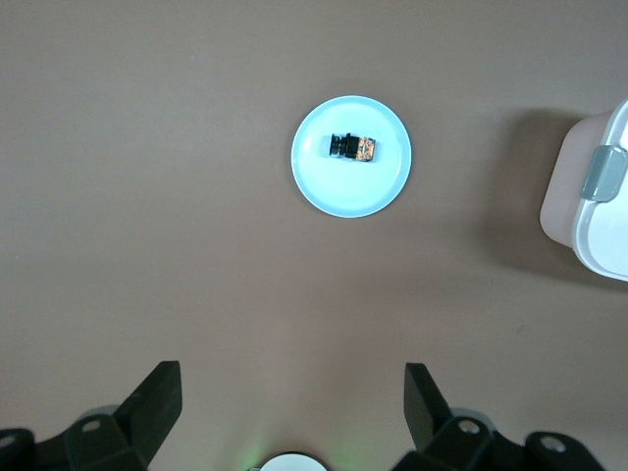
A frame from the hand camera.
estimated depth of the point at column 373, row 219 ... 25in
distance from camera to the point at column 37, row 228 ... 26in
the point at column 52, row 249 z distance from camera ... 26in
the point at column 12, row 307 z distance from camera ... 27in
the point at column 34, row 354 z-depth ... 28in
